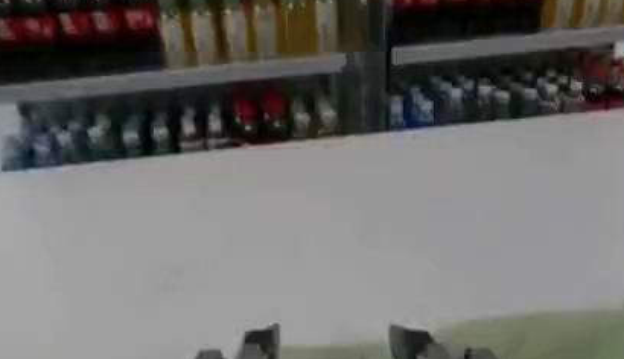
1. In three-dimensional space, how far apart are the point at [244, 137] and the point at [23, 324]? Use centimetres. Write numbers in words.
Ninety-nine centimetres
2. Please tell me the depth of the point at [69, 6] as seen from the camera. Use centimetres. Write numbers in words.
One hundred thirteen centimetres
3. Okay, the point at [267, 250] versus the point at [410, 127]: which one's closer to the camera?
The point at [267, 250]
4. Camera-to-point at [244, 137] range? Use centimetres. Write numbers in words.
One hundred twenty-nine centimetres
